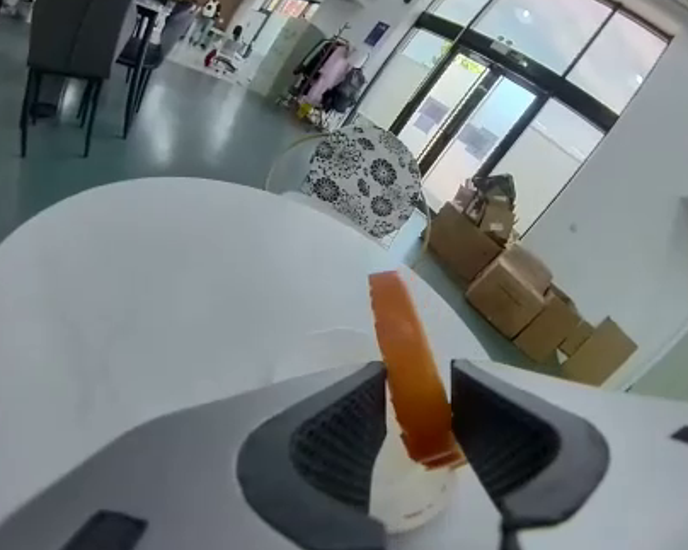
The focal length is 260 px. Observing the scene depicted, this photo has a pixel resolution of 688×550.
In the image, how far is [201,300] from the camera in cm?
26.2

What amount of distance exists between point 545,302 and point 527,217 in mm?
1478

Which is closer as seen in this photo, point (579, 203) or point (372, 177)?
point (372, 177)

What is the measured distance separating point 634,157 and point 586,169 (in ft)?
1.98

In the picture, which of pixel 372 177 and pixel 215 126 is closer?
pixel 372 177

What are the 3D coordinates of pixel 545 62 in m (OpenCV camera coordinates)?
(2.451, -2.750, 1.920)

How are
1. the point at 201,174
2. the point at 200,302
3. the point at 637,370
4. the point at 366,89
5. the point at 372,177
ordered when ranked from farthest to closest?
1. the point at 366,89
2. the point at 637,370
3. the point at 201,174
4. the point at 372,177
5. the point at 200,302

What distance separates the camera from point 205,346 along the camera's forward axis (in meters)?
0.24

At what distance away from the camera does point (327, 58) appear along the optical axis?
3.12 meters

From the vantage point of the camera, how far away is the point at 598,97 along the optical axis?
1.63 m

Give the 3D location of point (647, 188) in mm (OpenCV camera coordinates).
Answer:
(3148, -829, 1394)

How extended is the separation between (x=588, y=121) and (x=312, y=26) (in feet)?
15.60

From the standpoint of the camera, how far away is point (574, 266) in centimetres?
209.8

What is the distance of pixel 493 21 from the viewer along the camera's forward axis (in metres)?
2.17

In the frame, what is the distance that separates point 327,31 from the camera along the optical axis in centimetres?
362.9

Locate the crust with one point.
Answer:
(399, 315)

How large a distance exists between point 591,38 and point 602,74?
58.6cm

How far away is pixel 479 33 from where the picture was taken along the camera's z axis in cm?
232.6
